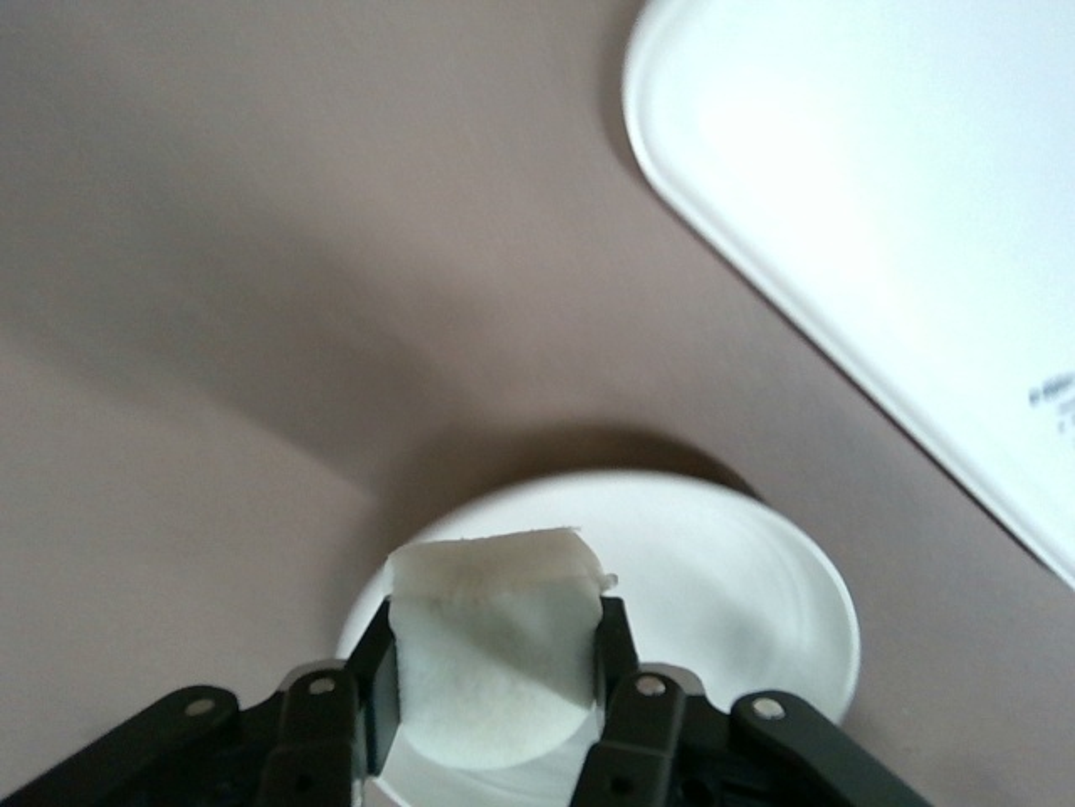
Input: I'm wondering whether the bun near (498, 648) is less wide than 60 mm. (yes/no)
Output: yes
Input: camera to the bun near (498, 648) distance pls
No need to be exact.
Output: Approximately 14 cm.
